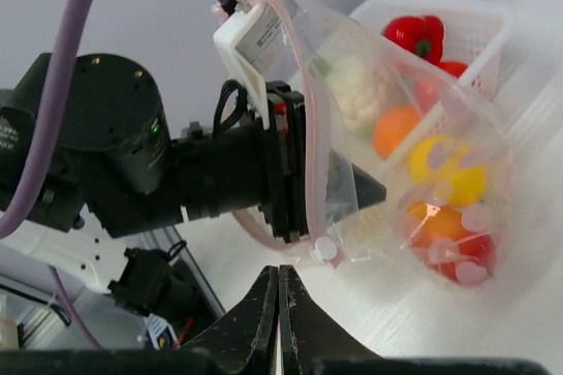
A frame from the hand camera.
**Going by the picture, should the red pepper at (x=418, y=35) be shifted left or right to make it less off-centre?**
left

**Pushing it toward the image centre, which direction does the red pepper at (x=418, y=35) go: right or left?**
left

